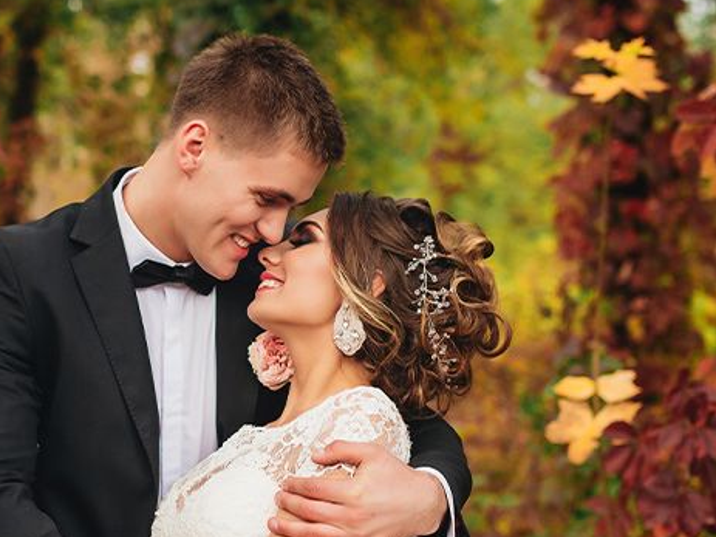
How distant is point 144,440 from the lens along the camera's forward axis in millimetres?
2422

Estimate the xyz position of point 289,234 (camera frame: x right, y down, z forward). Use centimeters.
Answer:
(-15, -7, 261)

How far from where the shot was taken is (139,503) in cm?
244

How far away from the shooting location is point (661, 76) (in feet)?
18.2

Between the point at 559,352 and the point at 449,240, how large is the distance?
307cm

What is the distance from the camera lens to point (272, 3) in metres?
6.33

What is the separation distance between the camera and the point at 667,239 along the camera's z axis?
5.55m

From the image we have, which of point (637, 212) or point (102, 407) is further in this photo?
point (637, 212)

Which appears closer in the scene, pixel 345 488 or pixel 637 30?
pixel 345 488

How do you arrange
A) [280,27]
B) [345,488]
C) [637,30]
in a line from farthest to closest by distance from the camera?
[280,27]
[637,30]
[345,488]

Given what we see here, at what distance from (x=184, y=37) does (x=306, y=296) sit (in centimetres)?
408

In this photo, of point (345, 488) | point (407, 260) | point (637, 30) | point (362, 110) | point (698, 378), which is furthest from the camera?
point (362, 110)

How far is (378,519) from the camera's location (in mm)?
2123

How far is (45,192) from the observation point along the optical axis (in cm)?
1181

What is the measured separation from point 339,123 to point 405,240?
13.9 inches

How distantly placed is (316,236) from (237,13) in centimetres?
388

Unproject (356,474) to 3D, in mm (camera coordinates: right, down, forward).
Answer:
(-3, 372, 2176)

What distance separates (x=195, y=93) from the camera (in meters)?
2.66

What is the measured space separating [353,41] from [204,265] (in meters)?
6.72

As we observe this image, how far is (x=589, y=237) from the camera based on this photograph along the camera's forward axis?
17.6ft

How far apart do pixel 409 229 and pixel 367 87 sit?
10.6 metres

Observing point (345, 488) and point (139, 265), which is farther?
point (139, 265)

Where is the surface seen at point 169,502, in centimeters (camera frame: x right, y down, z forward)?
(-39, 48, 246)
